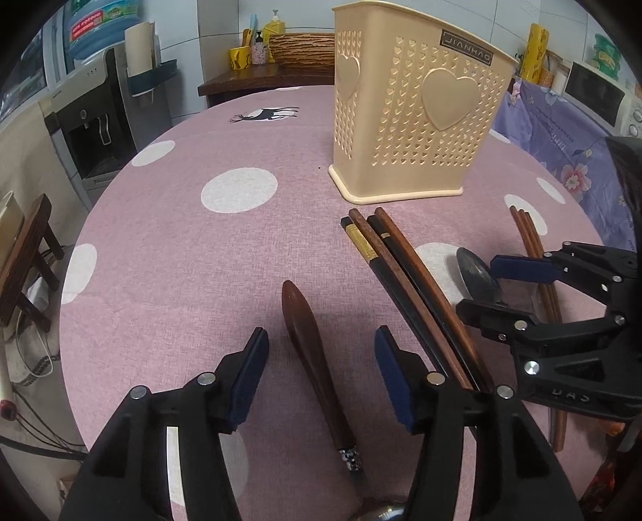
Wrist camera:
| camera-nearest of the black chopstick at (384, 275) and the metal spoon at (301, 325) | the metal spoon |
